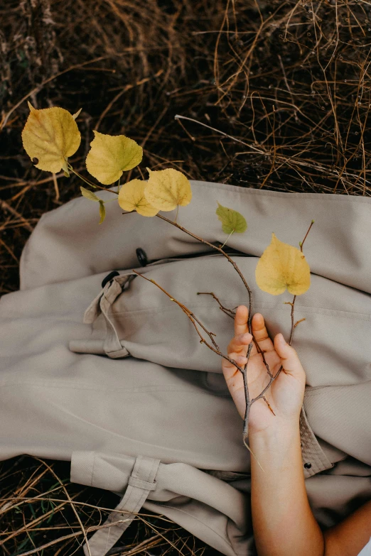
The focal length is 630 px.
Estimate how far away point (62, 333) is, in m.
1.206
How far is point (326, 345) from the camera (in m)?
0.984
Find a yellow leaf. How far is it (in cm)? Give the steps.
Location: (50, 138)
Edge pixels: (47, 108), (55, 173)
Size in the image = sqrt((55 - 47)^2 + (173 - 108)^2) = 65 px
Physical size: about 8.5 cm
Depth = focal length * physical size / size in the image = 630 * 8.5 / 65 = 82.4 cm
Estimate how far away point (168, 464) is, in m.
1.071
